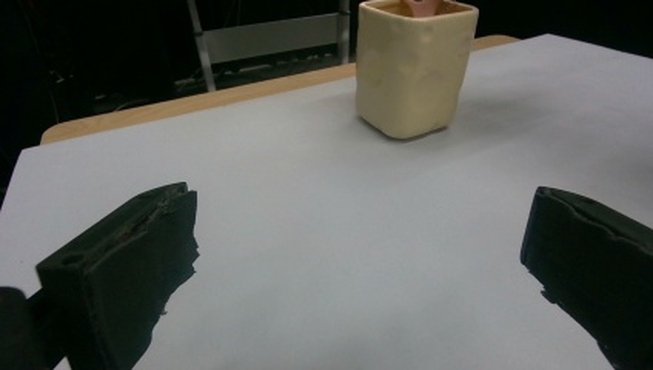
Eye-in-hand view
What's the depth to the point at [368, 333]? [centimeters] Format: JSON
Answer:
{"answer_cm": 17.7}
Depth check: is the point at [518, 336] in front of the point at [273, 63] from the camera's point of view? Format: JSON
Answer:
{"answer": true}
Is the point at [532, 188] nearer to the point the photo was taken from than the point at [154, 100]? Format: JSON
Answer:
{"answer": true}
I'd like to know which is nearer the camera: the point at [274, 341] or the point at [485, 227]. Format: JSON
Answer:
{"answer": "point at [274, 341]"}
